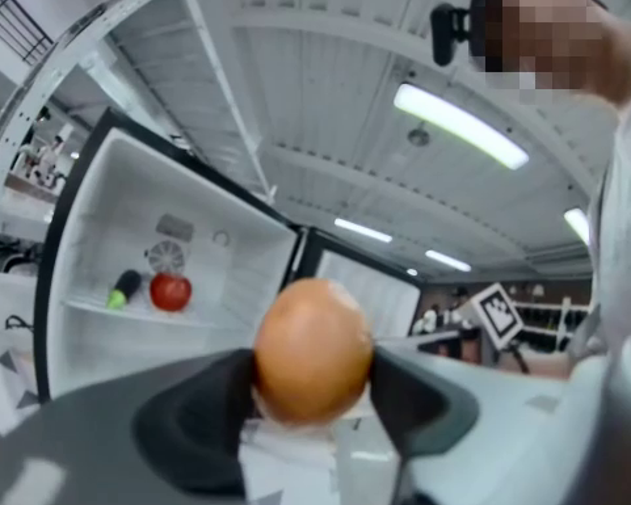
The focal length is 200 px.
lens-to-surface at x=353, y=89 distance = 59.3 in
the orange at x=312, y=349 camera distance = 2.8 in
